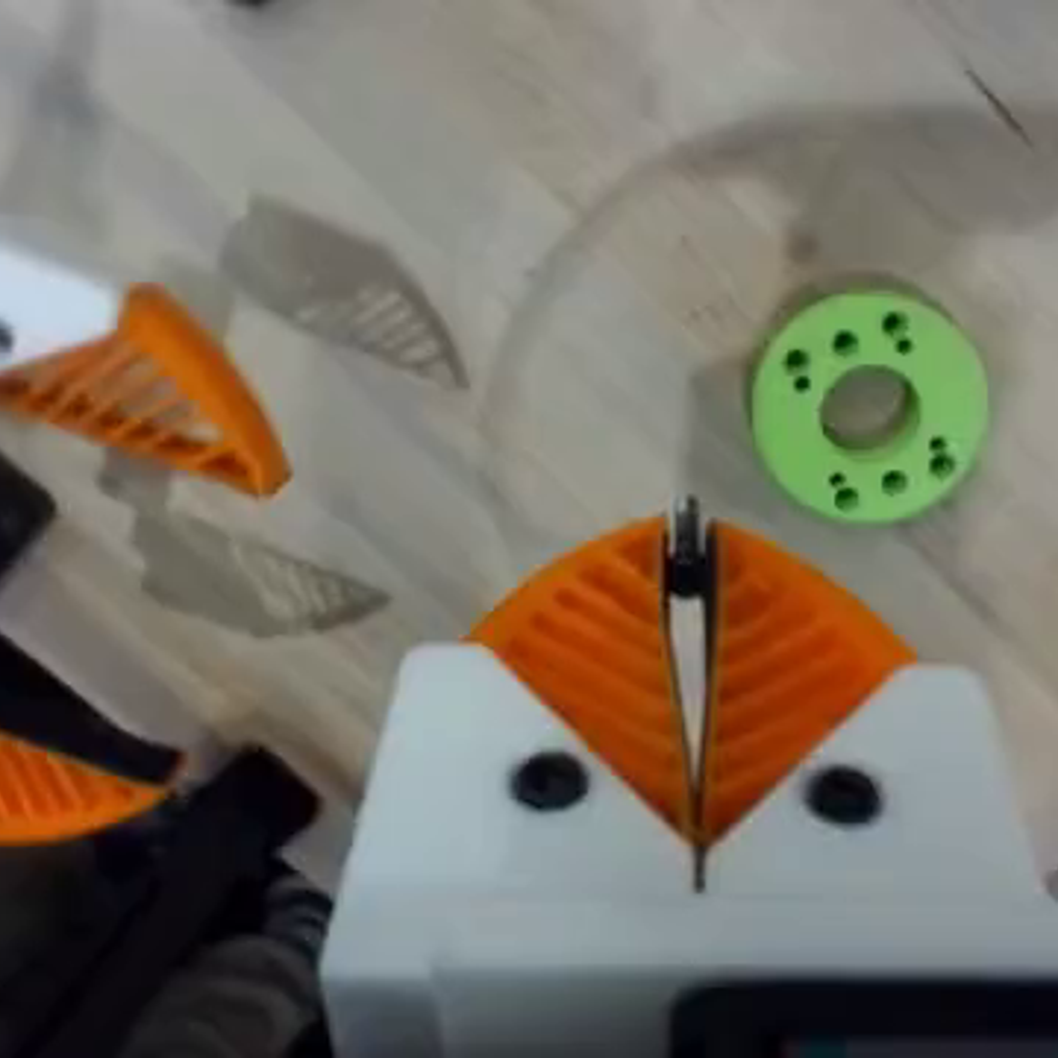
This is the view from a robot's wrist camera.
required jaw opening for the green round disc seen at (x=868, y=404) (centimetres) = 8.8
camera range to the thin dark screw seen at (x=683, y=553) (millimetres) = 190
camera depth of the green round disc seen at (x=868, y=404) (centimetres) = 42.1
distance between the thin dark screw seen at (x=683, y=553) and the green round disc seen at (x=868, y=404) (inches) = 9.8
